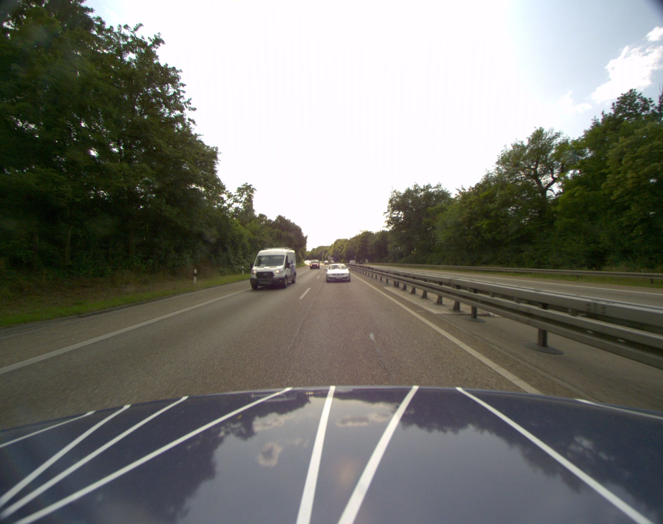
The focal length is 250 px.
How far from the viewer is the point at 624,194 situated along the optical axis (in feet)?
47.8

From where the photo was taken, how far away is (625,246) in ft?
52.5

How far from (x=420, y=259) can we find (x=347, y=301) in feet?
157

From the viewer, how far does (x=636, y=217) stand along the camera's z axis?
1472 centimetres

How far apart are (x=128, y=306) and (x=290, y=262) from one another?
8.50 m

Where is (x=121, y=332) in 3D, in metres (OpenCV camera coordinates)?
(-5.41, 1.81, 6.36)

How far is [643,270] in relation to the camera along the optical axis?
1528 centimetres

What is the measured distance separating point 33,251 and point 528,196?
37355 mm

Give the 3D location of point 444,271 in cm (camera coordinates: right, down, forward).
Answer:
(1595, 135, 3438)

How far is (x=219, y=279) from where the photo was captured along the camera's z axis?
21067mm

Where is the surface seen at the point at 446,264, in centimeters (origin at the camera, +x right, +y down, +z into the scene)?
(1940, 41, 4111)

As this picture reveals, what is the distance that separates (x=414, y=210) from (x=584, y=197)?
34.4 m

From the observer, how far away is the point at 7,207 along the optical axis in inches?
363

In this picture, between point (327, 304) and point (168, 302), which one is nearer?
point (327, 304)

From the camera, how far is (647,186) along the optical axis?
1379cm

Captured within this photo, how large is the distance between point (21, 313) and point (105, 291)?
12.5ft

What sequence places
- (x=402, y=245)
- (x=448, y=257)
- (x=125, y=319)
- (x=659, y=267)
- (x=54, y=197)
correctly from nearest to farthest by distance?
(x=125, y=319), (x=54, y=197), (x=659, y=267), (x=448, y=257), (x=402, y=245)

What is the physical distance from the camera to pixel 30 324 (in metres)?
6.87

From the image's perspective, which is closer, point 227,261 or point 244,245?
point 227,261

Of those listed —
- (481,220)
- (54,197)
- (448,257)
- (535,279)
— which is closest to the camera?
(54,197)

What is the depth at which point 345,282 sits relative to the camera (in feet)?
60.6

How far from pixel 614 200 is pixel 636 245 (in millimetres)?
3446

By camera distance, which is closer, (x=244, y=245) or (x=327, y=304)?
(x=327, y=304)
